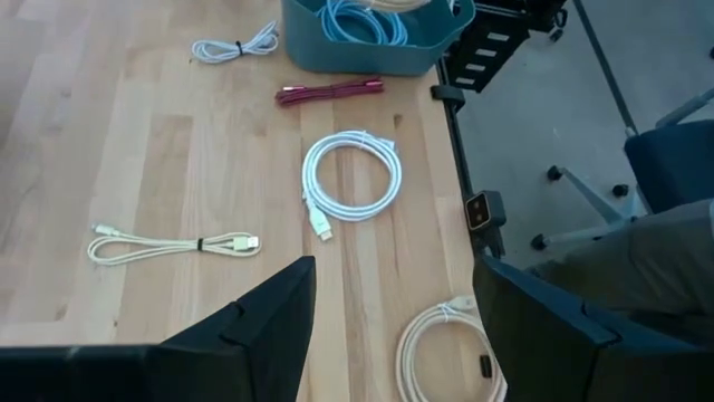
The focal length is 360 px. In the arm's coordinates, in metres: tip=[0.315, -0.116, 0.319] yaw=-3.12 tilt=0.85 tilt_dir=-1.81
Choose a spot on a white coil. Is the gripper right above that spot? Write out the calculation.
White coil: at (351, 180)
Spot straight below the gripper: (286, 353)
Error right in the image ≈ 0.068 m
Error up in the image ≈ 0.219 m
Image right, in the arm's axes = (cos(yaw), sin(yaw)) = (cos(-3.12), sin(-3.12)) = (-1.000, -0.022)
Image up, in the arm's axes = (-sin(yaw), cos(yaw)) = (0.022, -1.000)
Move = error right × image right + error up × image up = 0.068 × (-1.000, -0.022) + 0.219 × (0.022, -1.000) = (-0.063, -0.220) m
New position = tip + move = (0.315, -0.116) + (-0.063, -0.220) = (0.252, -0.336) m
Length of the move = √((-0.063)² + (-0.220)²) = 0.229 m
Lined up (within 0.02 m)? 0.229 ≥ 0.02, so no
